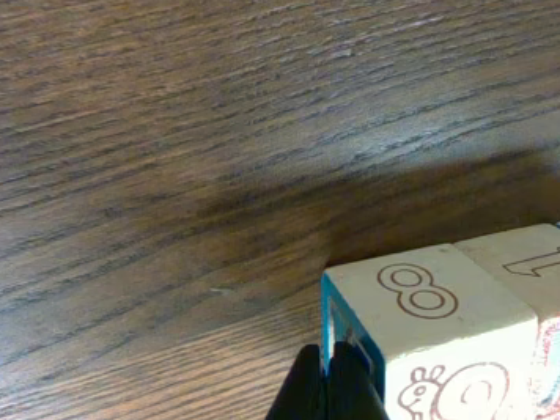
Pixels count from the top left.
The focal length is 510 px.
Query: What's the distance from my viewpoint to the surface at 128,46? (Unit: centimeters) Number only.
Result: 8.2
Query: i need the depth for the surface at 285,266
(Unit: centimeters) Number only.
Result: 10.5
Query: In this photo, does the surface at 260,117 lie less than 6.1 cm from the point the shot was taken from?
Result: No.
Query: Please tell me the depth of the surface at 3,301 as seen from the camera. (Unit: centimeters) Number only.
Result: 9.3
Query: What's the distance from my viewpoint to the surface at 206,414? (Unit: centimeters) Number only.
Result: 11.5
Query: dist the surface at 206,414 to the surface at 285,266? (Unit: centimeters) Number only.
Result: 3.8
